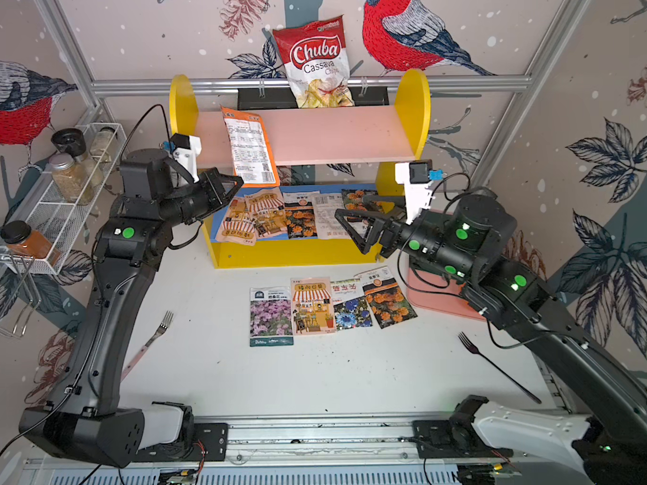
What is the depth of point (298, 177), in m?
1.24
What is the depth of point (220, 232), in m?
0.94
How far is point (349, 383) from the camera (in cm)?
83.8
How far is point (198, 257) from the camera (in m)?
1.06
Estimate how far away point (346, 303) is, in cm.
96.0
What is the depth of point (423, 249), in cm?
50.5
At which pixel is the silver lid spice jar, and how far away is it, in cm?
(70, 180), 72.8 cm
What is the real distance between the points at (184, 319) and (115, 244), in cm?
53.3
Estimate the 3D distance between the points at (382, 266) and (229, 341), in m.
0.49
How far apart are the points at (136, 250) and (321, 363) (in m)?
0.59
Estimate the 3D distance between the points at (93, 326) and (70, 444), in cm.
14.9
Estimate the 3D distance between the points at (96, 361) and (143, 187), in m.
0.23
